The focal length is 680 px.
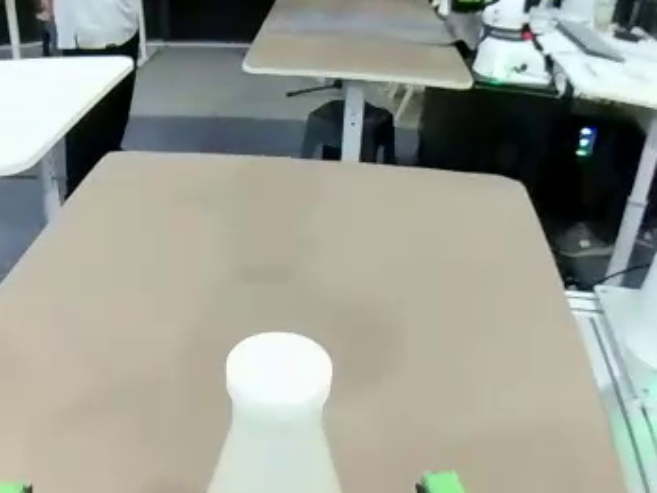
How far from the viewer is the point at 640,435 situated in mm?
717

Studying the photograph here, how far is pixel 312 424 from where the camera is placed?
32.3 centimetres

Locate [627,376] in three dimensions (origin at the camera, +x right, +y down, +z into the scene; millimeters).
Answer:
(380, 154, 794)

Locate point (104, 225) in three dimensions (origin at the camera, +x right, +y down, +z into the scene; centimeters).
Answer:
(-26.2, -2.7, 77.5)

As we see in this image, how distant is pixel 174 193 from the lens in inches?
33.45

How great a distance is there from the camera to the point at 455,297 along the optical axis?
27.02 inches

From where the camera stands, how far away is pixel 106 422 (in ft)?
1.657

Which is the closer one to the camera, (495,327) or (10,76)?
(495,327)

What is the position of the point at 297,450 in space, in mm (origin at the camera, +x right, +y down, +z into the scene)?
(-14, 99, 323)

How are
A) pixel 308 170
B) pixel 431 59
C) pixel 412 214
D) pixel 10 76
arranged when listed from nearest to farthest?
pixel 412 214
pixel 308 170
pixel 10 76
pixel 431 59

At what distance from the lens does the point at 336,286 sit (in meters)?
0.691

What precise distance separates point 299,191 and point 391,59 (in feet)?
3.667

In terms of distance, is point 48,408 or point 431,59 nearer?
point 48,408

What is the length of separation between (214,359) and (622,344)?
54.6 cm

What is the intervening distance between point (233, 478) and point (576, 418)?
33.5 centimetres

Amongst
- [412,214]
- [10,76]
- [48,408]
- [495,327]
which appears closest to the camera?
[48,408]

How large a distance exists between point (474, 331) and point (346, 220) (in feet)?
0.769

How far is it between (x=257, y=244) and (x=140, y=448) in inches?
12.34

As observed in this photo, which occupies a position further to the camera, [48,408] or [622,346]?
[622,346]

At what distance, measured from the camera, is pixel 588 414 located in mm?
549

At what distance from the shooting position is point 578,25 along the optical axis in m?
2.320

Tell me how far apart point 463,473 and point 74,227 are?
0.525 meters

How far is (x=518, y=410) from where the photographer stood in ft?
1.803
